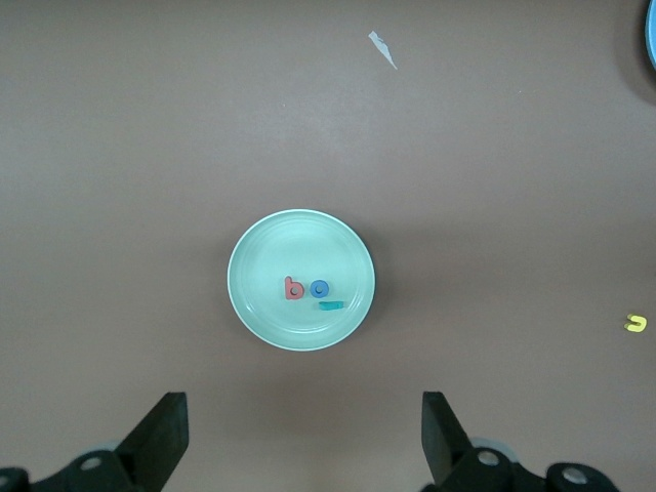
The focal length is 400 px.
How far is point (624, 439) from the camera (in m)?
0.605
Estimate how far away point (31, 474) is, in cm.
62.7
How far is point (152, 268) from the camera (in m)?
0.558
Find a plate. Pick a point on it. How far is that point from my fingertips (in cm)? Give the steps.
Where the fingertips would meet: at (306, 400), depth: about 16.4 cm
Plate: at (301, 279), depth: about 55.4 cm
Forward = object depth - fingertip depth = 55.4 - 16.4 = 39.0 cm
Right of the fingertips: about -3.0 cm
Down from the fingertips: about -2.2 cm
Total distance = sqrt(forward^2 + right^2 + down^2) = sqrt(39.0^2 + (-3.0)^2 + (-2.2)^2) = 39.2 cm
